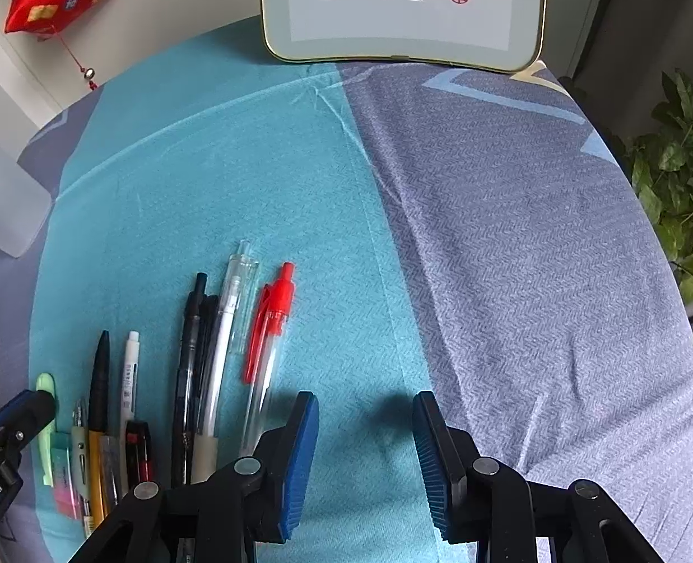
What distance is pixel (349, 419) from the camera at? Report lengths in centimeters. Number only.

12.6

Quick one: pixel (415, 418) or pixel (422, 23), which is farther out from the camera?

pixel (422, 23)

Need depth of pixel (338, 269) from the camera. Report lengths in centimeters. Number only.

15.1

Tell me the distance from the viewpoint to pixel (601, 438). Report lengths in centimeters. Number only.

10.3

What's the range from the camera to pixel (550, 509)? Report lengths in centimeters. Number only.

5.5

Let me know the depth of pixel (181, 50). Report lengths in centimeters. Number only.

27.5

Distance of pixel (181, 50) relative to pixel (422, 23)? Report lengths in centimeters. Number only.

25.3

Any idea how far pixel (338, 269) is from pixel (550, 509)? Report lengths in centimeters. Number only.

12.1

